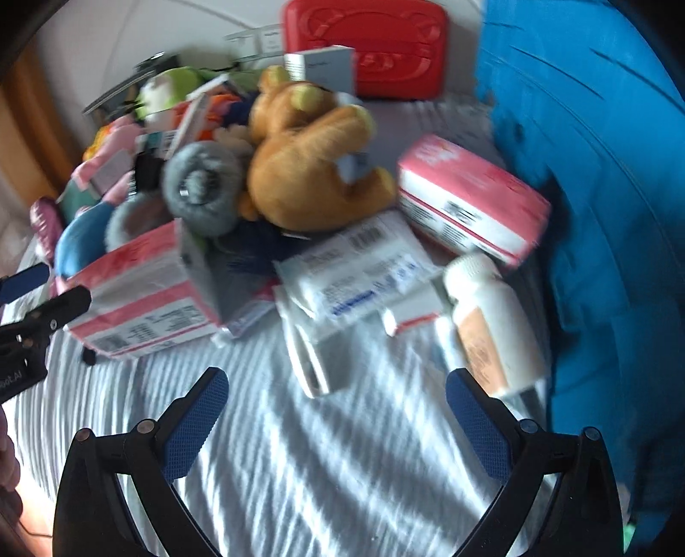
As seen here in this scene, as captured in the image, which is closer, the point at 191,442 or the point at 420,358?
the point at 191,442

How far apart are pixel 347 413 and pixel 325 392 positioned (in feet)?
0.078

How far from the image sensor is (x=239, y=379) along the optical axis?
0.198m

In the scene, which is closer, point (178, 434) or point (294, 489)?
point (178, 434)

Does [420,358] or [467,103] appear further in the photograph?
[467,103]

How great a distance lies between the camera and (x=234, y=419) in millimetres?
186

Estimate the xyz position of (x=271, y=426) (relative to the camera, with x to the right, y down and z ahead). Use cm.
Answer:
(-5.1, 10.3, 18.1)

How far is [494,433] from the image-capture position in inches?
2.49

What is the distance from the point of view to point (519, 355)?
0.425 ft

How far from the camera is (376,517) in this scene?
143mm

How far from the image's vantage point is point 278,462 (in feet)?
0.551

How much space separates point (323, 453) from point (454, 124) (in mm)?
486

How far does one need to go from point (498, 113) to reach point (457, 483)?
391 mm

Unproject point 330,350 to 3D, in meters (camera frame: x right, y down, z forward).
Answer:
(-0.005, 0.045, 0.204)

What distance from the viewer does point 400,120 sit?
35.8 cm

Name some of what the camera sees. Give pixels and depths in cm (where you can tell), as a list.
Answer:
- striped table [343, 471]: 16.6 cm
- bottle [492, 317]
- blue crate [600, 214]

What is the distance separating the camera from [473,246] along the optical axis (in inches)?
7.05

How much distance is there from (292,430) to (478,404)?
0.490 feet
